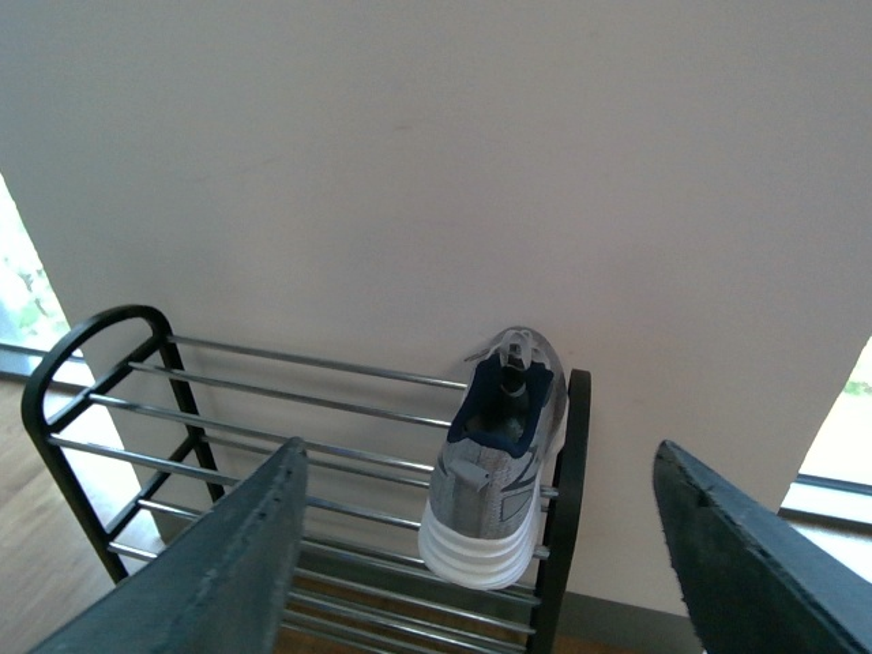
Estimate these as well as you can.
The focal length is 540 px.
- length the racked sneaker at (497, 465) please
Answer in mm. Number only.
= 207
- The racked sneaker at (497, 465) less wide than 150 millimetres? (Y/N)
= Y.
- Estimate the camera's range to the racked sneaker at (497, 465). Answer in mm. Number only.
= 337
